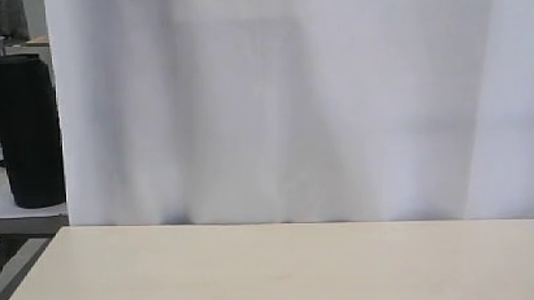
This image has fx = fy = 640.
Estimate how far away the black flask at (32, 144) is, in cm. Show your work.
Actual size ≈ 18.5 cm
Edge pixels: (14, 54), (45, 207)
Apparent size = √((45 − 14)² + (207 − 54)²) = 156 px
Depth = focal length × actual size / apparent size = 640 × 18.5 / 156 = 75.9 cm
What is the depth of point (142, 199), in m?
0.707
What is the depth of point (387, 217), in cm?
70.3
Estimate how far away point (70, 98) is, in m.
0.648
